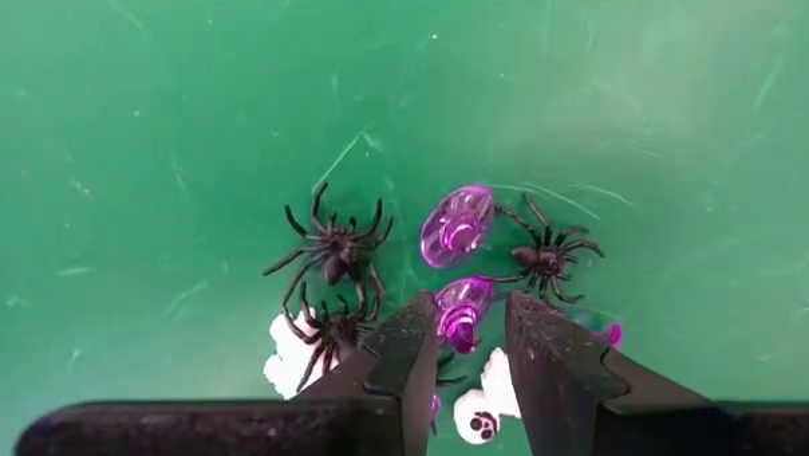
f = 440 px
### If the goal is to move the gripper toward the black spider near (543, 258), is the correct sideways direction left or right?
right

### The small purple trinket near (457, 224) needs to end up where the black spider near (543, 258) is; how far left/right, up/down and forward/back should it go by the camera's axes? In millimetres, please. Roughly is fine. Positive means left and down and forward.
[-24, 9, 4]

